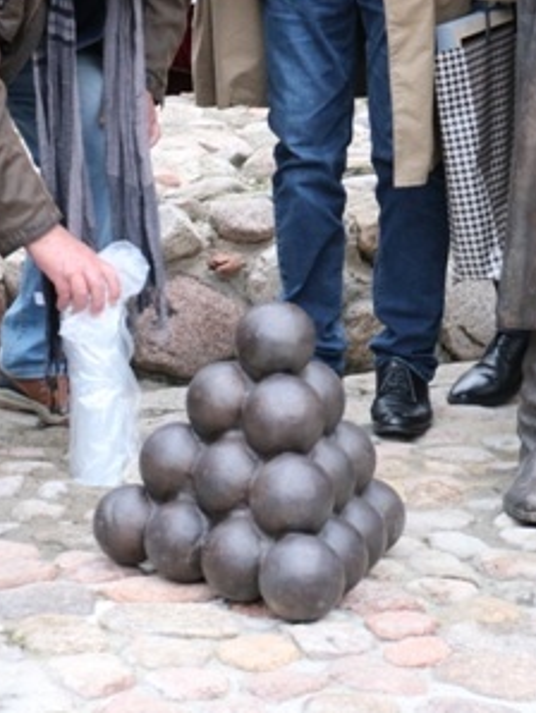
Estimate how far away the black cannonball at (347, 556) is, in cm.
357.0
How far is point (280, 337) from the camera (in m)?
3.668
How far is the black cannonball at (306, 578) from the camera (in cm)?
345.3
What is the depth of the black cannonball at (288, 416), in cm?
358.6
